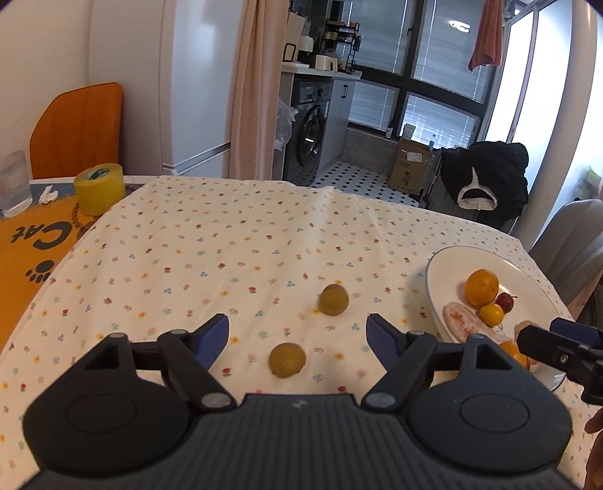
How wide must the gripper open to fit around the small yellow-brown round fruit @ (334, 300)?
=> roughly 2.7 centimetres
What is the direct line distance between the yellow tape roll @ (99, 186) and the plate @ (451, 266)?
=> roughly 45.6 centimetres
Which is more close to camera, the yellow tape roll @ (99, 186) or the round orange fruit @ (480, 285)?
=> the round orange fruit
